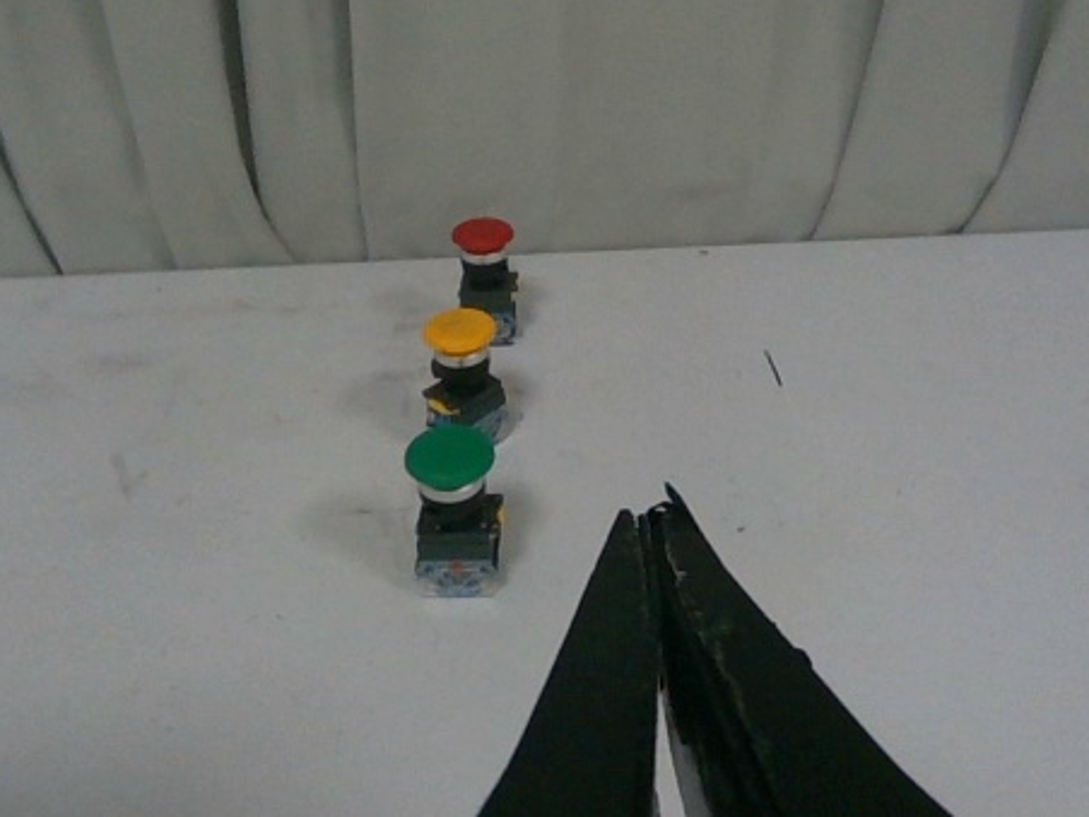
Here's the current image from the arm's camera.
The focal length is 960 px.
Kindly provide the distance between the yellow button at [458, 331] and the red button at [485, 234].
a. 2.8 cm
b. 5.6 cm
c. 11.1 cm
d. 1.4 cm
c.
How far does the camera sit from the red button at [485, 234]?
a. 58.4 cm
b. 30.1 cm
a.
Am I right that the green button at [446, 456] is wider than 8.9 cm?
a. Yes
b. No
b.
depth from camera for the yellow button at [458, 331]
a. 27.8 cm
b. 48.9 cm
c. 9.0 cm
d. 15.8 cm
b.
